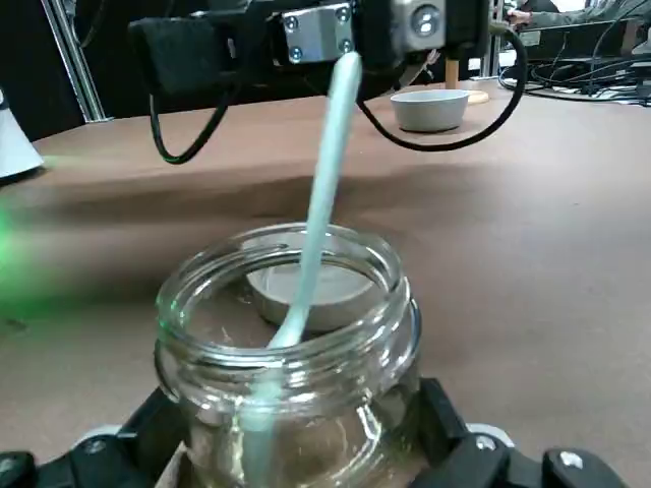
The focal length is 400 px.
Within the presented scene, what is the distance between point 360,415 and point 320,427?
0.013 meters

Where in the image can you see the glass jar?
[203,397]

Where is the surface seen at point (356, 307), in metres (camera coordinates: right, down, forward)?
(0.014, 0.028, 0.180)

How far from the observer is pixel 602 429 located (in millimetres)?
138

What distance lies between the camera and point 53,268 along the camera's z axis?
11.77 inches

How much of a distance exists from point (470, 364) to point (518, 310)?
49 mm

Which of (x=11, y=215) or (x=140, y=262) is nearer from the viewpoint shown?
(x=140, y=262)

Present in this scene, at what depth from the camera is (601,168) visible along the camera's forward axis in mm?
376

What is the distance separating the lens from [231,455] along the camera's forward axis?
117 mm

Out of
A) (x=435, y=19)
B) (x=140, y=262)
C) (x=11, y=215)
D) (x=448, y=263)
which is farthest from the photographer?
(x=11, y=215)

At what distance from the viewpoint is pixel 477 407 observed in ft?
0.498

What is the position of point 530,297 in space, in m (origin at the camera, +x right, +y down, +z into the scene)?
(0.109, 0.028, 0.209)

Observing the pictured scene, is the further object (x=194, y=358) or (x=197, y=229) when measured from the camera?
(x=197, y=229)

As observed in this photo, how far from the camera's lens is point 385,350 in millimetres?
126

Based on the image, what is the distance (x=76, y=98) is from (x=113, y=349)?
1.167 m

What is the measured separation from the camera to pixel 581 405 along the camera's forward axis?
14.8 centimetres

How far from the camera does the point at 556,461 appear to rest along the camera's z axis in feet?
0.293

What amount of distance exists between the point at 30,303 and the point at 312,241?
8.76 inches
